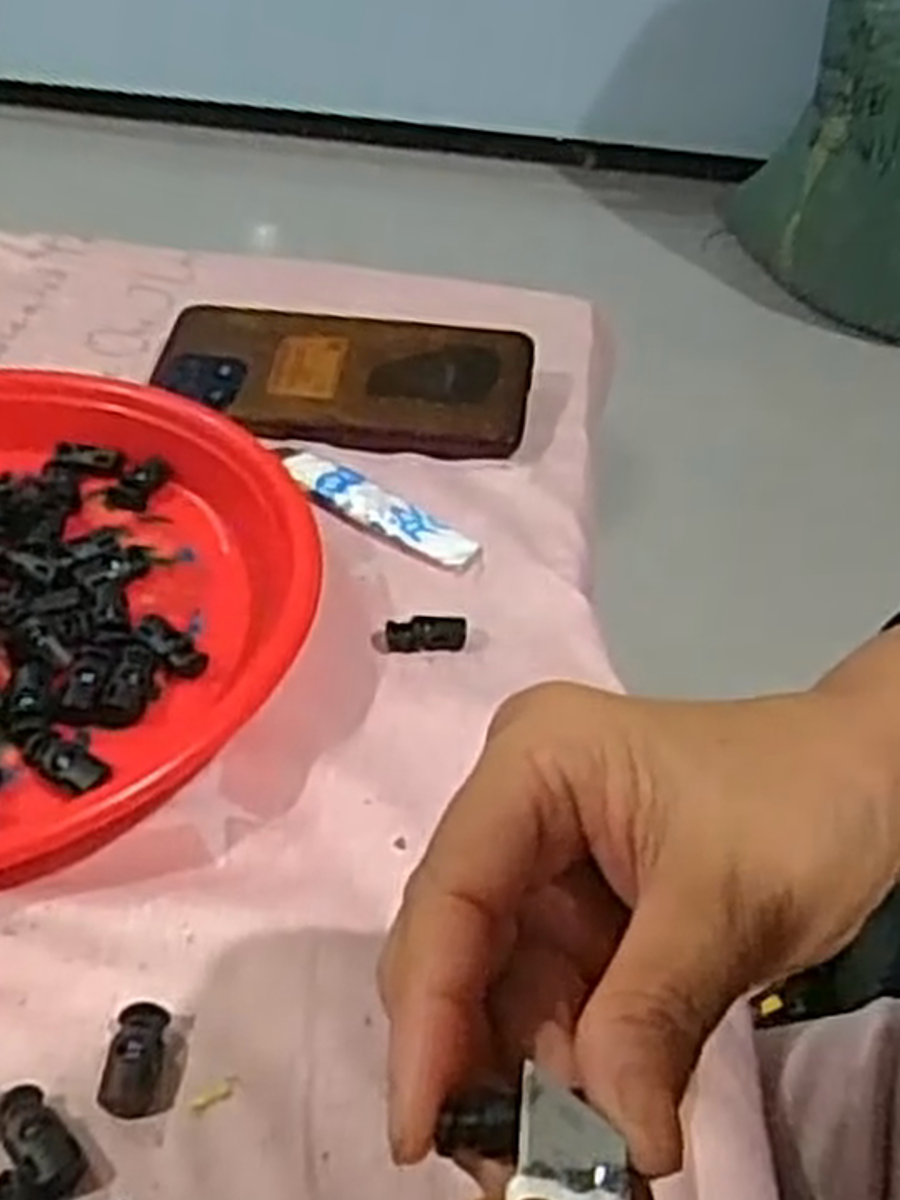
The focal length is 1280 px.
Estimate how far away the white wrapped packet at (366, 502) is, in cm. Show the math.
Edges: (277, 451), (477, 559)
Actual span across the view: about 9.1 cm
Span in pixels = sqrt((477 - 277)^2 + (559 - 451)^2) = 227 px
Depth = focal length * actual span / span in pixels = 1280 * 9.1 / 227 = 51.3 cm
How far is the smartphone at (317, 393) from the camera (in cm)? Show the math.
Edges: (155, 364), (528, 400)
Actual span across the view: about 16.6 cm
Span in pixels = sqrt((528 - 155)^2 + (400 - 364)^2) = 375 px
Depth = focal length * actual span / span in pixels = 1280 * 16.6 / 375 = 56.7 cm
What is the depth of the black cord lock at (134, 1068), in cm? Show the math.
Edges: (143, 1001), (126, 1121)
Actual span across the view: about 3.1 cm
Span in pixels = sqrt((143 - 126)^2 + (1121 - 1001)^2) = 121 px
Depth = focal length * actual span / span in pixels = 1280 * 3.1 / 121 = 32.8 cm
